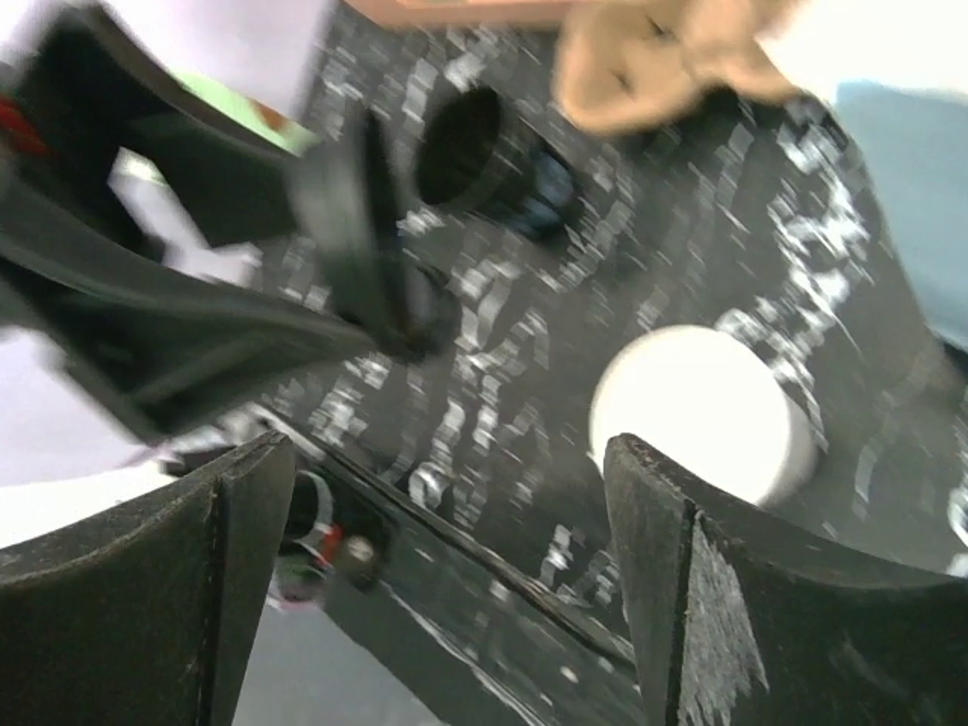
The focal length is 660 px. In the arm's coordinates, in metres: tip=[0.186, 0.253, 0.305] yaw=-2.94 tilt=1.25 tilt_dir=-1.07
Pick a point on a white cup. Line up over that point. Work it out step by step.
White cup: at (688, 394)
Spot straight below the gripper: (804, 501)
Offset right in the image ≈ -0.013 m
Offset up in the image ≈ 0.045 m
Image right, in the arm's axes = (cos(yaw), sin(yaw)) = (cos(-2.94), sin(-2.94)) = (-0.980, -0.200)
Image up, in the arm's axes = (-sin(yaw), cos(yaw)) = (0.200, -0.980)
Move = offset right × image right + offset up × image up = -0.013 × (-0.980, -0.200) + 0.045 × (0.200, -0.980) = (0.022, -0.042) m
New position = tip + move = (0.186, 0.253) + (0.022, -0.042) = (0.208, 0.211) m
Distance to move = √(0.022² + (-0.042)²) = 0.047 m
Already lined up (within 0.02 m)? 0.047 ≥ 0.02, so no
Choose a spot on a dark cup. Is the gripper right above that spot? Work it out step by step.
Dark cup: at (493, 174)
Spot straight below the gripper: (804, 501)
Offset right in the image ≈ -0.123 m
Offset up in the image ≈ 0.201 m
Image right, in the arm's axes = (cos(yaw), sin(yaw)) = (cos(-2.94), sin(-2.94)) = (-0.980, -0.200)
Image up, in the arm's axes = (-sin(yaw), cos(yaw)) = (0.200, -0.980)
Move = offset right × image right + offset up × image up = -0.123 × (-0.980, -0.200) + 0.201 × (0.200, -0.980) = (0.161, -0.172) m
New position = tip + move = (0.186, 0.253) + (0.161, -0.172) = (0.347, 0.081) m
Distance to move = √(0.161² + (-0.172)²) = 0.236 m
Lined up (within 0.02 m)? 0.236 ≥ 0.02, so no
